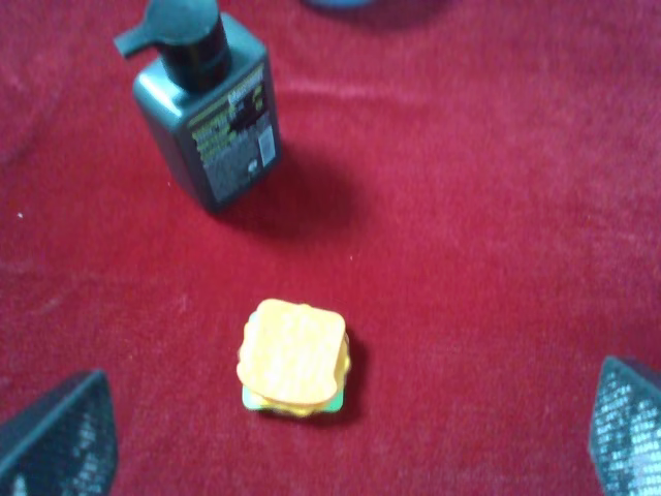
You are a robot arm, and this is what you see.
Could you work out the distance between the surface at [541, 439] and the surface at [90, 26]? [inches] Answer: 15.4
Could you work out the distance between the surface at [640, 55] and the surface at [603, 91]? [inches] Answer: 1.7
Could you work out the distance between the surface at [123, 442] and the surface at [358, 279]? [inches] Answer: 6.2
